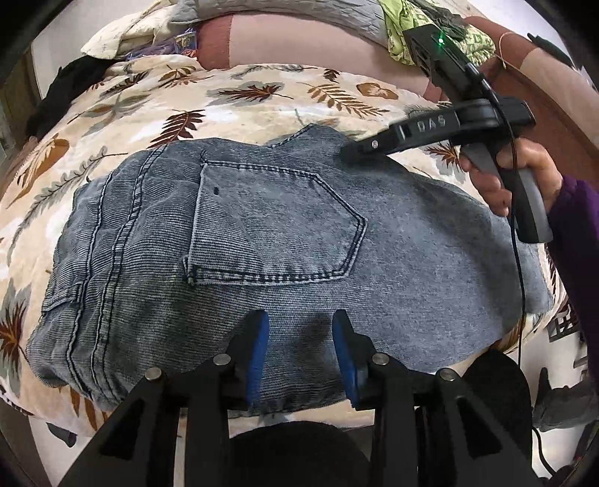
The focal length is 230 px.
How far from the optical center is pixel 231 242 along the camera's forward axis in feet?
0.40

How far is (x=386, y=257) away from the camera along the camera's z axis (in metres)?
0.17

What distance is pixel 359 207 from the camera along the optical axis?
188 millimetres

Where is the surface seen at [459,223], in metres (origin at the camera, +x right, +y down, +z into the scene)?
(0.182, -0.039, 0.212)

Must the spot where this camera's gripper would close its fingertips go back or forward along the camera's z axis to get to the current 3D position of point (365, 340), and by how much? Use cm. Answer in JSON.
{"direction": "back", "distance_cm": 4.1}

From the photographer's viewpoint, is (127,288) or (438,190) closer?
(127,288)

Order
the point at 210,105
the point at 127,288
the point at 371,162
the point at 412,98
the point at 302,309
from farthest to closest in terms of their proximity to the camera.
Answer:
the point at 412,98 → the point at 210,105 → the point at 371,162 → the point at 302,309 → the point at 127,288

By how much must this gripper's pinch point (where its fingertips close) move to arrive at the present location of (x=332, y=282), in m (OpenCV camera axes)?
(0.021, -0.020, 0.013)

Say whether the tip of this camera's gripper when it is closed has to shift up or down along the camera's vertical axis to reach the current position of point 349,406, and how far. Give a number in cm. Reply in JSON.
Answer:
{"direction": "down", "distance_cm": 8.0}

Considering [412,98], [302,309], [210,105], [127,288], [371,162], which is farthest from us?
[412,98]

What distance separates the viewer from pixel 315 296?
0.445ft

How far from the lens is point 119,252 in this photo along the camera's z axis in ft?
0.33

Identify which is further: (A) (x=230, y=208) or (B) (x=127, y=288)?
(A) (x=230, y=208)

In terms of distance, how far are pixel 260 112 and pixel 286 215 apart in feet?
0.78

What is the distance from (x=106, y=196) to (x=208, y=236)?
10.3 cm

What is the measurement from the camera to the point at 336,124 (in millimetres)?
312

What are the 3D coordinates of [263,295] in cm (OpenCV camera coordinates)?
(-1.9, 2.0, 12.2)

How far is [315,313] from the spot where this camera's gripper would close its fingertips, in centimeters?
1.0

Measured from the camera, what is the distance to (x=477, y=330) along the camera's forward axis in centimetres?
16.2

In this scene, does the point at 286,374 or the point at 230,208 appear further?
the point at 230,208

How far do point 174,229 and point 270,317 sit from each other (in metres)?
0.07

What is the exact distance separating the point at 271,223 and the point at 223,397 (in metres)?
0.11

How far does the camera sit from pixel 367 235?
17.4 centimetres

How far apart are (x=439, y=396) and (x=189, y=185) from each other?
6.76 inches

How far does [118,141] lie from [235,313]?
0.32m

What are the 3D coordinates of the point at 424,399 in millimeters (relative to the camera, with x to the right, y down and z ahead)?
(45, 51, 62)

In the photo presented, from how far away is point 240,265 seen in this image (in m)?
0.12
